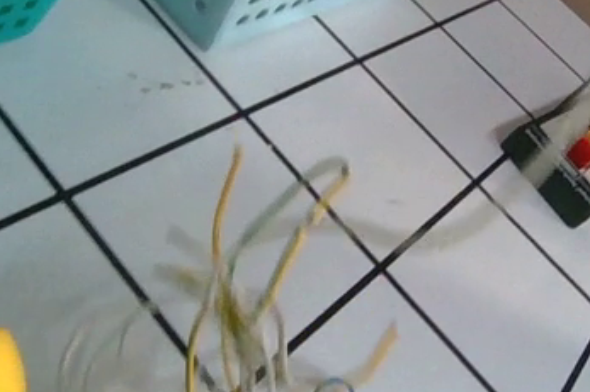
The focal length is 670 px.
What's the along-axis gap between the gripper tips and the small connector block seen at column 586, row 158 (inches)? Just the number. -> 11.6
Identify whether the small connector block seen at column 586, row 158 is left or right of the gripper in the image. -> right
